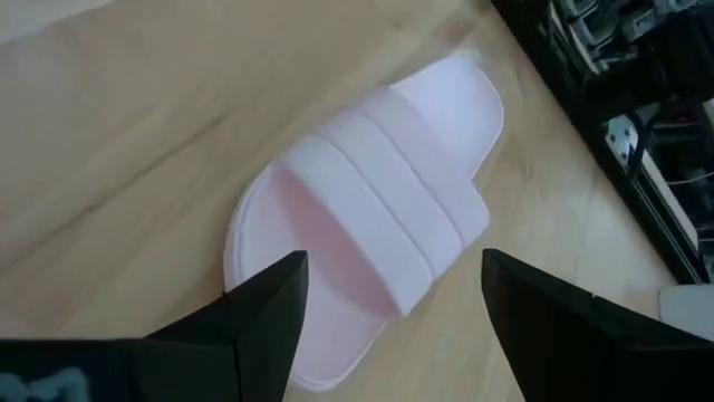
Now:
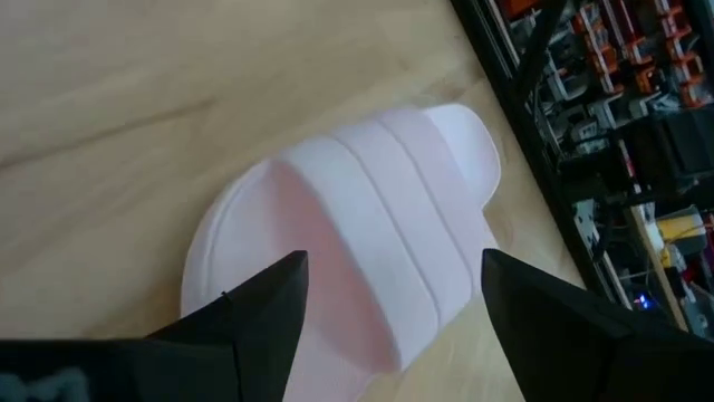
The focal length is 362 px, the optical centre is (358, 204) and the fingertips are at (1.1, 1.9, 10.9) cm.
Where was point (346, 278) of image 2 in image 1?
[349, 253]
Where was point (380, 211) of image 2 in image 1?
[372, 197]
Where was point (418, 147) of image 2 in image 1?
[395, 127]
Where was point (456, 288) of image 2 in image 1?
[444, 243]
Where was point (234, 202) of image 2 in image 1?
[250, 208]
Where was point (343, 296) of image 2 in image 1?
[350, 266]
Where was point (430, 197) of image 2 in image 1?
[416, 174]
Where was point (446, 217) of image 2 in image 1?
[432, 187]
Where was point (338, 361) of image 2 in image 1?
[358, 311]
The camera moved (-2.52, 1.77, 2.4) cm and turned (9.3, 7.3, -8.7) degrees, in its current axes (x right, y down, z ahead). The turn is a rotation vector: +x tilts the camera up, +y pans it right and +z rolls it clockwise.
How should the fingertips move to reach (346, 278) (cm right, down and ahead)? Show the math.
Match in image 1: (349, 253)
Lens distortion: small
Without the rotation = (349, 253) rotated by (-9.3, -7.3, 8.7) degrees = (289, 310)
Parallax in x = 289 - 346 = -57 px
Pixels from centre = 289 - 358 = -69 px
Depth = (focal length × move right - pixels from centre × move ahead) / parallax = (362 × (-2.52) - (-69) × 2.4) / (-57) = (-912.24 - (-165.6)) / (-57) = -746.64 / (-57) = 13.1 cm
Right of the camera = (x - centre x) × depth / focal length = (346 - 358) × 13.1 / 362 = -0.4 cm
Down from the camera = (y - centre y) × depth / focal length = (278 - 204) × 13.1 / 362 = 2.7 cm
Offset = (right, down, depth) - fingertips = (-0.4, 2.7, 13.1) - (1.1, 1.9, 10.9) = (-1.5, 0.8, 2.2) cm
Would the fingertips close on that exact spot? no
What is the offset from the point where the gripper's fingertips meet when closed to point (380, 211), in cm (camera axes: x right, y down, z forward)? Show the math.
Match in image 1: (372, 197)
Lens distortion: small
Without the rotation = (372, 197) rotated by (-9.3, -7.3, 8.7) degrees = (322, 255)
Parallax in x = 322 - 380 = -58 px
Pixels from centre = 322 - 358 = -36 px
Depth = (focal length × move right - pixels from centre × move ahead) / parallax = (362 × (-2.52) - (-36) × 2.4) / (-58) = (-912.24 - (-86.4)) / (-58) = -825.84 / (-58) = 14.2 cm
Right of the camera = (x - centre x) × depth / focal length = (380 - 358) × 14.2 / 362 = 0.9 cm
Down from the camera = (y - centre y) × depth / focal length = (211 - 204) × 14.2 / 362 = 0.3 cm
Offset = (right, down, depth) - fingertips = (0.9, 0.3, 14.2) - (1.1, 1.9, 10.9) = (-0.2, -1.6, 3.3) cm
Would the fingertips close on that exact spot? no
